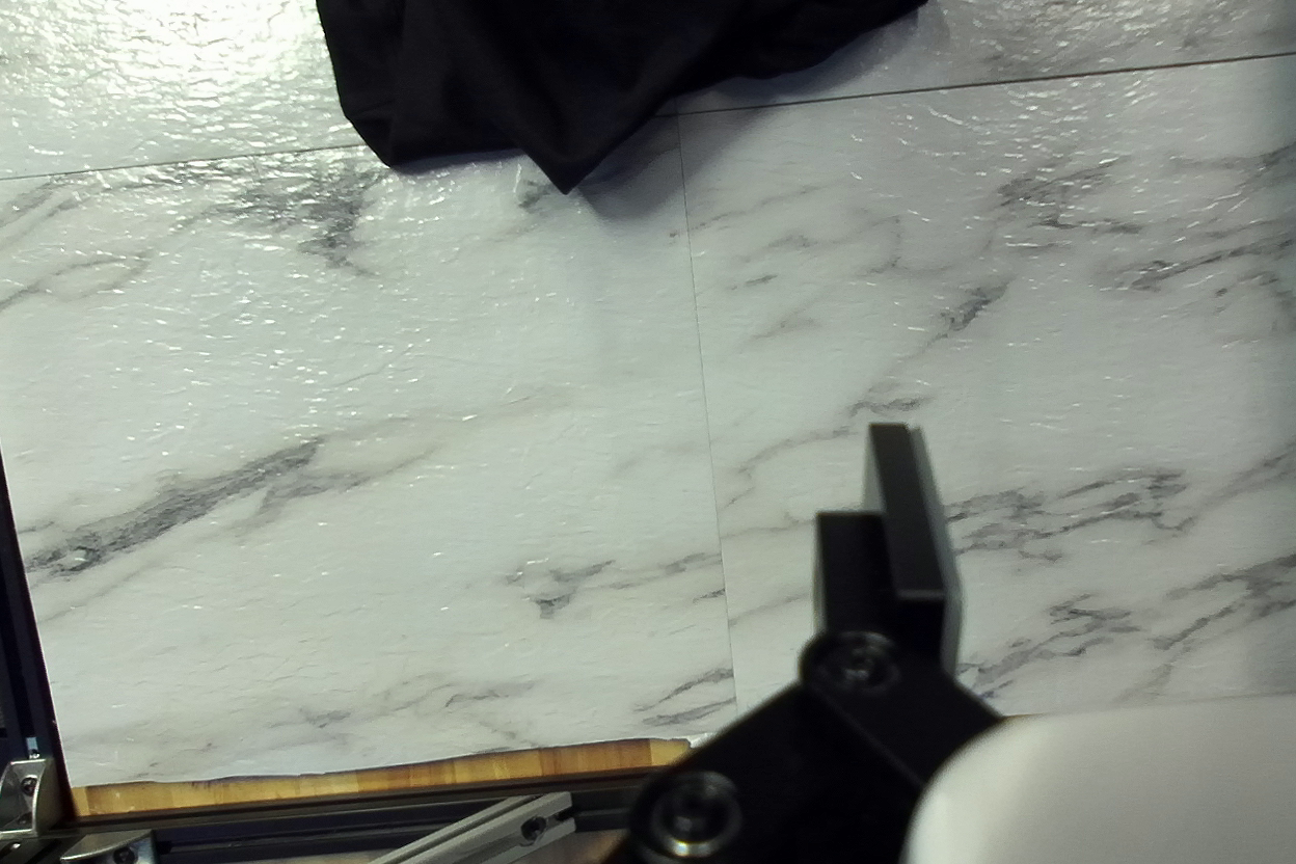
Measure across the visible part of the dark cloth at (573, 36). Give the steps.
Physical size ≈ 21.4 cm
Endpoints: (325, 36), (853, 36)
Size in the image = 853 − 325 = 528 px
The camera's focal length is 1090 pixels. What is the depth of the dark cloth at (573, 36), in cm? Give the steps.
Depth = focal length × physical size / size in the image = 1090 × 21.4 / 528 = 44.2 cm
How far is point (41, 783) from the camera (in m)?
0.495
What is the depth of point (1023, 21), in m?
0.450
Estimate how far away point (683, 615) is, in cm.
48.8
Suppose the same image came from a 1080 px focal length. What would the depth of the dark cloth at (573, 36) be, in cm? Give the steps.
Depth = focal length × physical size / size in the image = 1080 × 21.4 / 528 = 43.8 cm
